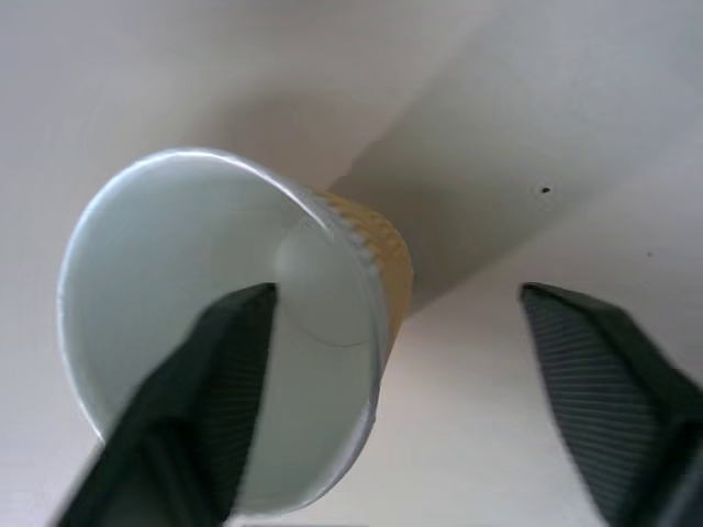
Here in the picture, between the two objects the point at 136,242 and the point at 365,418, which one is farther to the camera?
the point at 136,242

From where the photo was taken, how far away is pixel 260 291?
9.6 centimetres

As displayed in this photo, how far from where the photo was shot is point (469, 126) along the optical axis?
0.501ft

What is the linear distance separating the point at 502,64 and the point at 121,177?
0.125 metres

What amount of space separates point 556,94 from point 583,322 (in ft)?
0.325

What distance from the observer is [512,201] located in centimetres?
15.3

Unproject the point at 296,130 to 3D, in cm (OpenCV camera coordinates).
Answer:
(-2.2, -5.4, 17.2)

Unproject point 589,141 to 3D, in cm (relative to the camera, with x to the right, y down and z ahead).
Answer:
(7.9, -4.2, 14.3)

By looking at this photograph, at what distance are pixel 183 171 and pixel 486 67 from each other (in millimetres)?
108

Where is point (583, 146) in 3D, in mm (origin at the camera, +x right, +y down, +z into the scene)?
(78, -40, 143)

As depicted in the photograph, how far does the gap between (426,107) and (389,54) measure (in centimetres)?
2.4

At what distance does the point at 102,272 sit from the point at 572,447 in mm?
111

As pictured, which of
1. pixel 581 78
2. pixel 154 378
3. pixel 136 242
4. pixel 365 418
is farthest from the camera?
pixel 581 78

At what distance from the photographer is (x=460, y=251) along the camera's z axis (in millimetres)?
161

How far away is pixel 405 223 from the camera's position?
166mm

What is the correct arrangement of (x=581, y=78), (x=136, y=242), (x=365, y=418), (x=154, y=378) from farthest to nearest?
1. (x=581, y=78)
2. (x=136, y=242)
3. (x=365, y=418)
4. (x=154, y=378)

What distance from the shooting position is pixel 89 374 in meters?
0.105

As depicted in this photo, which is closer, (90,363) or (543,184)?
(90,363)

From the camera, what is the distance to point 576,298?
86 millimetres

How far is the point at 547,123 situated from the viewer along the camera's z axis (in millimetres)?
145

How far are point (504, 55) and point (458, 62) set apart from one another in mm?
15

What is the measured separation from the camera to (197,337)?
0.072 meters
